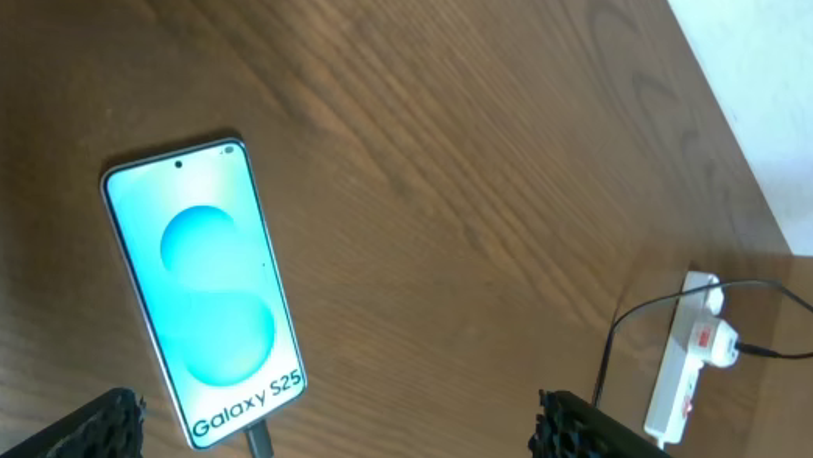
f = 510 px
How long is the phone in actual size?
Around 0.143 m
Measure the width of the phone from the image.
Around 0.068 m
